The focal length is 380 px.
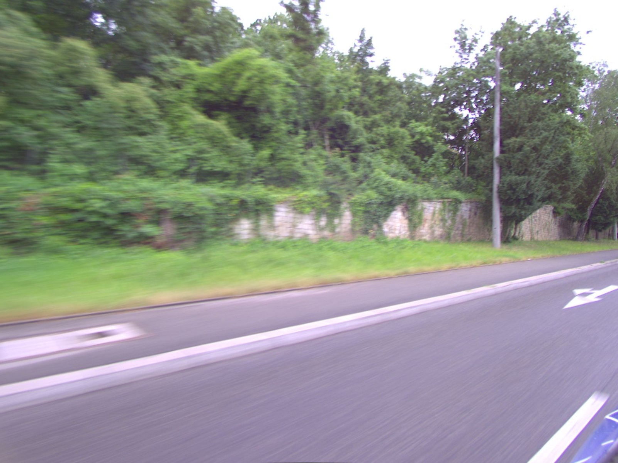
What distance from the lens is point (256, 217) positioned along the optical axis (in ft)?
45.1

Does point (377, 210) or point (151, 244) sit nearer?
point (151, 244)

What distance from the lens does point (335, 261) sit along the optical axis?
11591 mm

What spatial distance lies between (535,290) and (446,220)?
13179 mm

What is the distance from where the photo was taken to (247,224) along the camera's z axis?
13517mm

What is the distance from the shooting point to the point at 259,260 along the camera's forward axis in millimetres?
10911

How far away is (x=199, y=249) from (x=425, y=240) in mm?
13085

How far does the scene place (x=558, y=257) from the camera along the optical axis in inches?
720

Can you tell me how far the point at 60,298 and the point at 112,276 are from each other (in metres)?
2.00

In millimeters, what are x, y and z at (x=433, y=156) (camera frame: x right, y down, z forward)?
(8646, -5046, 26618)

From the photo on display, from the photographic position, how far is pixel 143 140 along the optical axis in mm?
13471

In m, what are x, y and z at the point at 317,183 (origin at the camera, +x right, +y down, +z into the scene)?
(0.40, -2.09, 17.14)

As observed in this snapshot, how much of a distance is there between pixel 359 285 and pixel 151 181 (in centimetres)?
785

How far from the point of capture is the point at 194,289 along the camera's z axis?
24.1ft

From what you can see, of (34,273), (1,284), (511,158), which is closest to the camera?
(1,284)

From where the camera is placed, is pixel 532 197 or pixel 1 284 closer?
pixel 1 284

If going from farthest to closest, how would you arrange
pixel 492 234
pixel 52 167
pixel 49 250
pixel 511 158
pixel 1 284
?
pixel 492 234 → pixel 511 158 → pixel 52 167 → pixel 49 250 → pixel 1 284

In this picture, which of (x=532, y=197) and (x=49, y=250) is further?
(x=532, y=197)

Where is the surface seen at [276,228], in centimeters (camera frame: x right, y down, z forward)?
(-122, -11, 1432)

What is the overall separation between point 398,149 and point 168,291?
63.0 ft

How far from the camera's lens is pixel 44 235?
9.34 meters

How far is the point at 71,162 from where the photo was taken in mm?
11010

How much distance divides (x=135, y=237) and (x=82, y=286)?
3726mm
